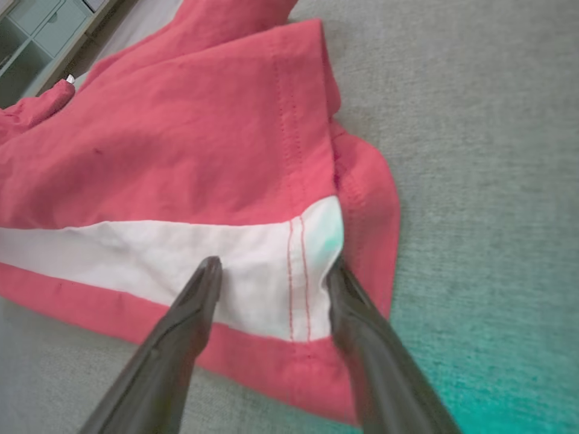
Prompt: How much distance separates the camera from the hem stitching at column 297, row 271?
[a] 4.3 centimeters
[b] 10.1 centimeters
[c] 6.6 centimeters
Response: b

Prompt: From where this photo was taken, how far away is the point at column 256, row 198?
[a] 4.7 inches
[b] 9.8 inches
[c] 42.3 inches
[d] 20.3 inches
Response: a

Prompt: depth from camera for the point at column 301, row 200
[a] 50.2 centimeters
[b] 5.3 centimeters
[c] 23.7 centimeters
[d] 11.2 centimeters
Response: d

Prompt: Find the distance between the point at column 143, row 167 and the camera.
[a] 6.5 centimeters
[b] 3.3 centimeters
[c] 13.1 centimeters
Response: c

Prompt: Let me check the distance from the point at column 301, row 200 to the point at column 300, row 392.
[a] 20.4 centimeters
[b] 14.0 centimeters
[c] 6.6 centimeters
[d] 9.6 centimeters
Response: c

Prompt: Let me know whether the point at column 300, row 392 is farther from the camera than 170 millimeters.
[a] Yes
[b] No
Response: b

